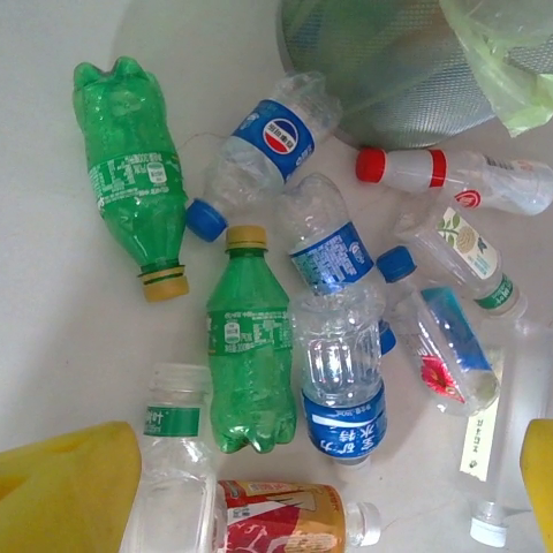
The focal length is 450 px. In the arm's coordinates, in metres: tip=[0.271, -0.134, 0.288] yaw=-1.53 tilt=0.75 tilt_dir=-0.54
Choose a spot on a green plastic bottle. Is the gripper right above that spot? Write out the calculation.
Green plastic bottle: at (118, 103)
Where the gripper would land: (167, 380)
Gap right in the image ~ -0.042 m
Gap up in the image ~ 0.176 m
Image right, in the arm's axes = (cos(yaw), sin(yaw)) = (cos(-1.53), sin(-1.53)) = (0.041, -0.999)
Image up, in the arm's axes = (-sin(yaw), cos(yaw)) = (0.999, 0.041)
Move = gap right * image right + gap up * image up = -0.042 * (0.041, -0.999) + 0.176 * (0.999, 0.041) = (0.174, 0.049) m
Target = tip + move = (0.271, -0.134) + (0.174, 0.049) = (0.445, -0.085) m
Length of the move = sqrt(0.174**2 + 0.049**2) = 0.181 m
Lined up (within 0.02 m)? 0.181 >= 0.02, so no
